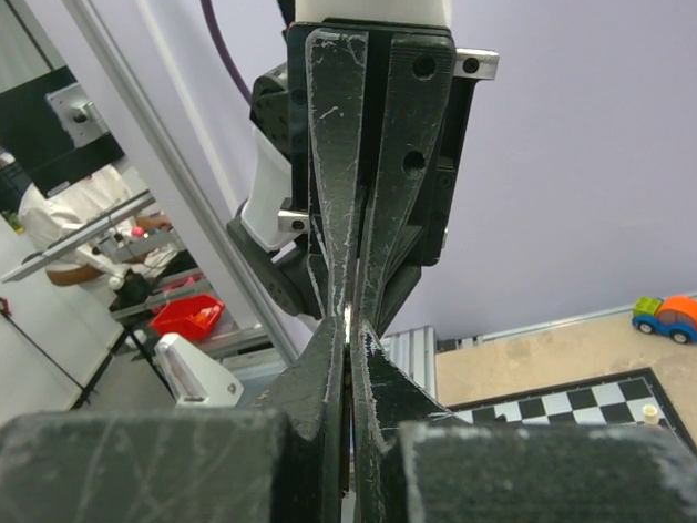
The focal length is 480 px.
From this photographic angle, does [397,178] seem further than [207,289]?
No

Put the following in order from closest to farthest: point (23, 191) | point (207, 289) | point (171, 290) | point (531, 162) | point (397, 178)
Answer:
point (397, 178) → point (531, 162) → point (207, 289) → point (171, 290) → point (23, 191)

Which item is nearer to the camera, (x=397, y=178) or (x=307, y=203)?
(x=397, y=178)

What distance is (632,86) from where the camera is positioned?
684 mm

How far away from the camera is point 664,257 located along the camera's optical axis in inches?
32.12

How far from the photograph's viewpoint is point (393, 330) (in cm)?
99.9

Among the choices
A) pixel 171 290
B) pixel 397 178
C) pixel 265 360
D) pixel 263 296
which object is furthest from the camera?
pixel 171 290

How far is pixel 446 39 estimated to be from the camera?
0.541ft

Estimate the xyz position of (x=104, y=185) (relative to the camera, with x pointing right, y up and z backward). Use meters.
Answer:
(-0.899, 0.279, -1.775)

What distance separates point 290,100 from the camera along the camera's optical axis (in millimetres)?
191

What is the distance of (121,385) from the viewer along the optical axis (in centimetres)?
277.4

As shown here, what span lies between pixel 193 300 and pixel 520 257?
989 millimetres

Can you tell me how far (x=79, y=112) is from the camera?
1.06m

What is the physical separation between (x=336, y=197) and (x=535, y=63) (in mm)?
641

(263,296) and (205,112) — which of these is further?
(263,296)

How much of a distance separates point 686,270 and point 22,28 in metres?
4.15

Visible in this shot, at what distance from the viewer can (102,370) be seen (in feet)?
9.72

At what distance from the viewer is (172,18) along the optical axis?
78.5cm

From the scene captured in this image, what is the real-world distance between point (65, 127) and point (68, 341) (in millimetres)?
2154

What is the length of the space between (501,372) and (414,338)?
0.20 meters

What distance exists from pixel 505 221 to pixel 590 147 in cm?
17.2

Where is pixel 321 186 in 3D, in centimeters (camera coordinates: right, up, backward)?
(-1.0, 2.7, -17.3)

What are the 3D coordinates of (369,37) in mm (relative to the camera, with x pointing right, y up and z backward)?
(7, 79, -169)
